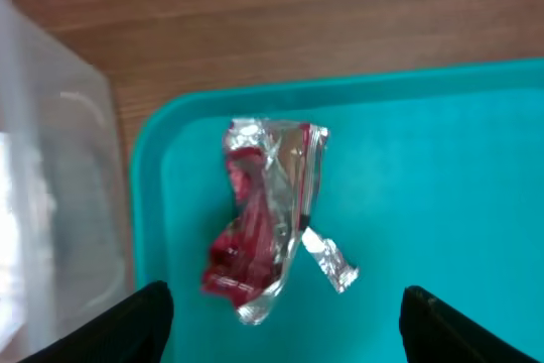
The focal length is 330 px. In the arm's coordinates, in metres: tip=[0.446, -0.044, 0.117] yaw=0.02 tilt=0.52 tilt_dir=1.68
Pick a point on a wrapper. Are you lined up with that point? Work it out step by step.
Wrapper: pixel (266, 213)
Where the gripper would land: (293, 251)
Offset right in the picture: about -0.015 m
Offset up in the picture: about 0.022 m
Picture right, in the arm's axes = (cos(yaw), sin(yaw)) = (cos(0.02), sin(0.02)) = (1.000, 0.020)
Picture up, in the arm's axes = (-sin(yaw), cos(yaw)) = (-0.020, 1.000)
Move = offset right * picture right + offset up * picture up = -0.015 * (1.000, 0.020) + 0.022 * (-0.020, 1.000) = (-0.015, 0.022) m
Target = tip + move = (0.446, -0.044) + (-0.015, 0.022) = (0.431, -0.022) m
Distance to move = sqrt((-0.015)^2 + 0.022^2) = 0.027 m
Lined up (within 0.02 m)? 0.027 >= 0.02, so no
